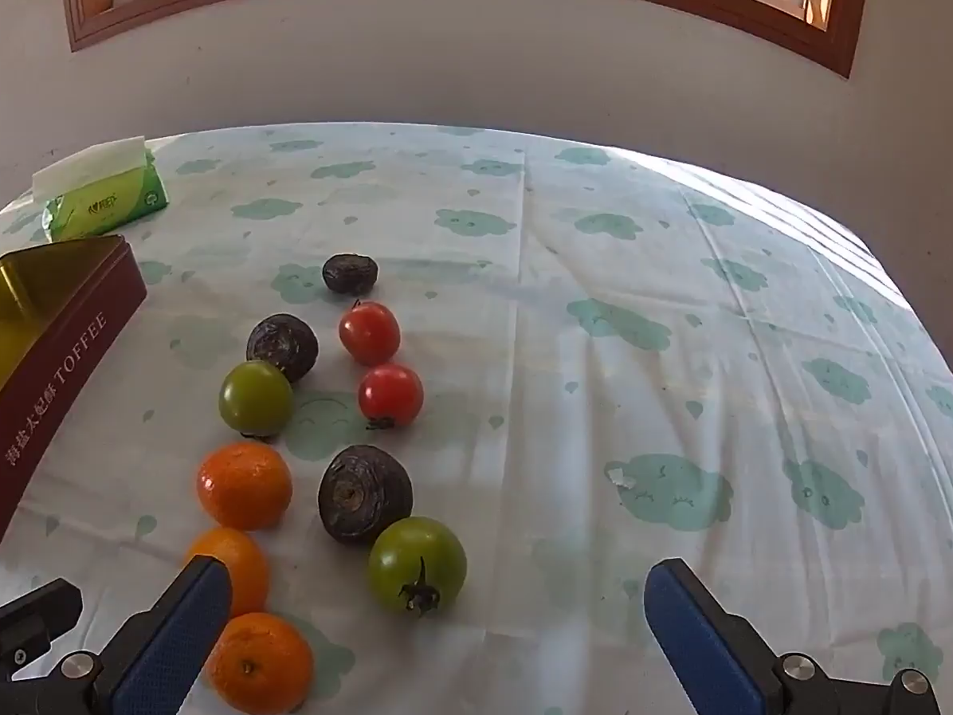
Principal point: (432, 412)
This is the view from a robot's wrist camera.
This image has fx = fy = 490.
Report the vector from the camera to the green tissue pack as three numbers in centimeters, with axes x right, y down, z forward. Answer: (-33.4, -22.8, 36.4)
